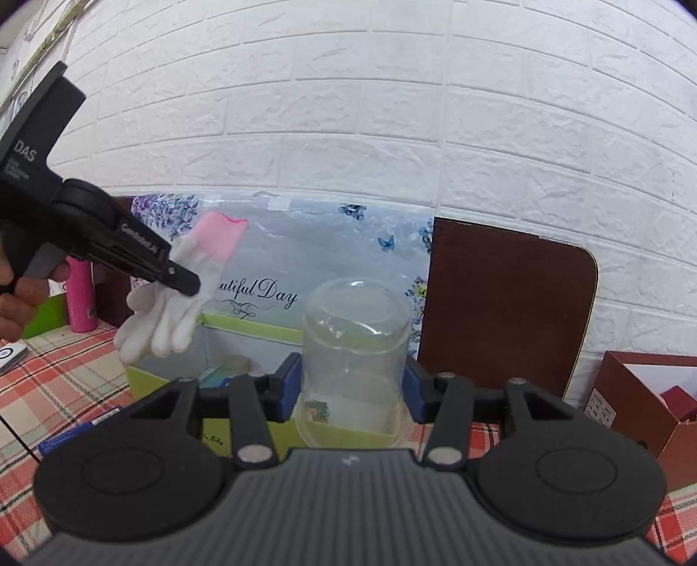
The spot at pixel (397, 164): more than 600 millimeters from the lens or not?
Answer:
No
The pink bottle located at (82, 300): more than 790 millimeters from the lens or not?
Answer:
No
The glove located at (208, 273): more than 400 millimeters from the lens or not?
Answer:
No
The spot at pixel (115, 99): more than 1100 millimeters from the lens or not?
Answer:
No
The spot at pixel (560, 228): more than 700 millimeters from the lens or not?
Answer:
No
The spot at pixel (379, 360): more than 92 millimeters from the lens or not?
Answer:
Yes
